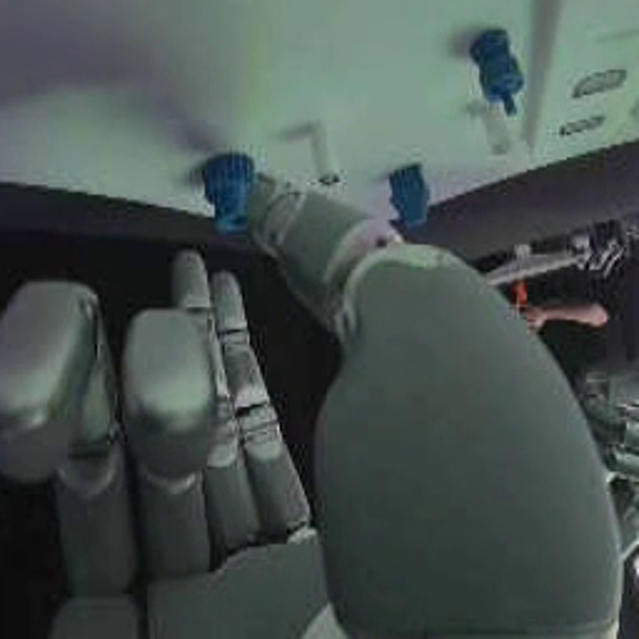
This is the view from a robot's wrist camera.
estimated depth of the small blue peg at (228, 188)	0.123 m
